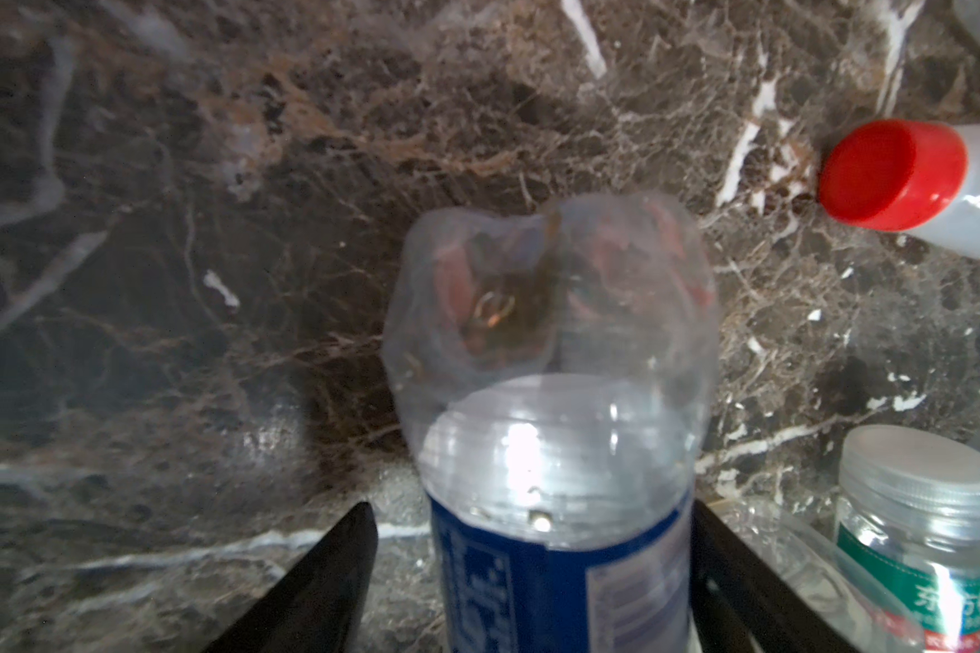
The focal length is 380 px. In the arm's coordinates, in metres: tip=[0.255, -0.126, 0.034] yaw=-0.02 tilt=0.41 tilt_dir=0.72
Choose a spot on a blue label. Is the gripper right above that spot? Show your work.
Blue label: at (530, 598)
Going straight down, the gripper lands at: (496, 465)
Error right in the picture ≈ -0.008 m, after correcting for the viewing angle (in raw pixels, the point is right of the landing spot)
Error up in the picture ≈ 0.015 m, after correcting for the viewing angle (in raw pixels, the point is below the landing spot)
Picture right, in the arm's axes = (cos(yaw), sin(yaw)) = (cos(-0.02), sin(-0.02)) = (1.000, -0.020)
Picture up, in the arm's axes = (-sin(yaw), cos(yaw)) = (0.020, 1.000)
Move = error right · picture right + error up · picture up = -0.008 · (1.000, -0.020) + 0.015 · (0.020, 1.000) = (-0.008, 0.015) m
Target = tip + move = (0.255, -0.126) + (-0.008, 0.015) = (0.247, -0.111) m
Distance to move = √((-0.008)² + 0.015²) = 0.017 m
Lined up (within 0.02 m)? 0.017 < 0.02, so yes
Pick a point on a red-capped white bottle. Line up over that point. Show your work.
Red-capped white bottle: at (965, 186)
Going straight down, the gripper lands at: (496, 465)
Error right in the picture ≈ 0.129 m
Error up in the picture ≈ 0.079 m
Picture right, in the arm's axes = (cos(yaw), sin(yaw)) = (cos(-0.02), sin(-0.02)) = (1.000, -0.020)
Picture up, in the arm's axes = (-sin(yaw), cos(yaw)) = (0.020, 1.000)
Move = error right · picture right + error up · picture up = 0.129 · (1.000, -0.020) + 0.079 · (0.020, 1.000) = (0.131, 0.076) m
Target = tip + move = (0.255, -0.126) + (0.131, 0.076) = (0.386, -0.050) m
Distance to move = √(0.131² + 0.076²) = 0.151 m
Lined up before moving (within 0.02 m)? 0.151 ≥ 0.02, so no
